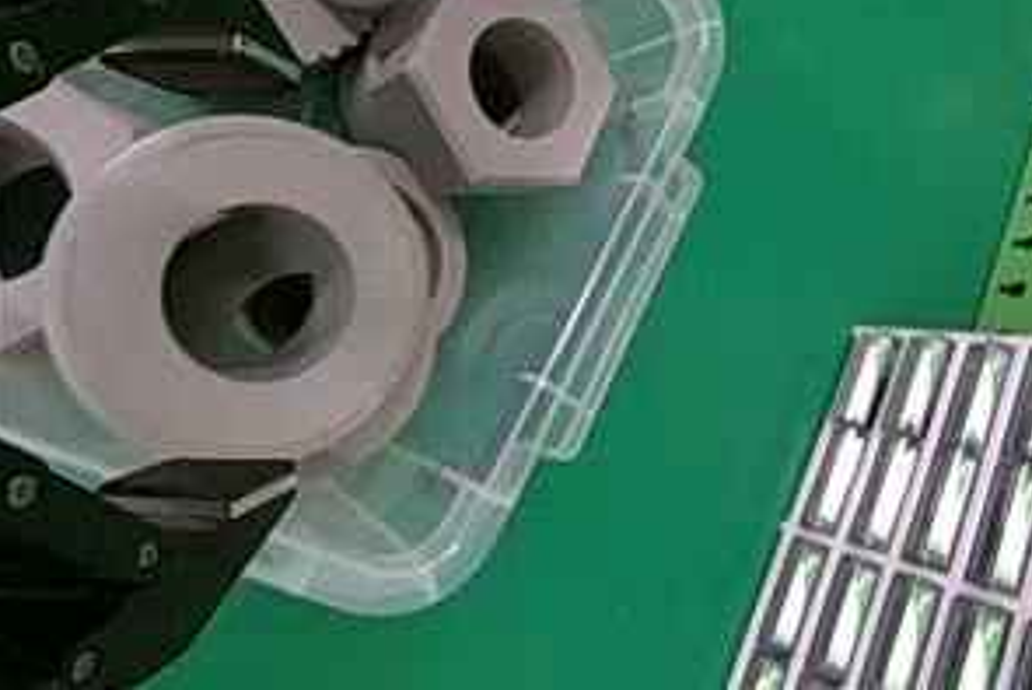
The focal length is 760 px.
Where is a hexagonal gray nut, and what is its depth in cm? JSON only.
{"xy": [481, 138], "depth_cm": 30.1}
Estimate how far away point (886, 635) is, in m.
0.451
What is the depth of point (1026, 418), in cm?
45.8
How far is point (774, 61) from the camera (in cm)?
55.2
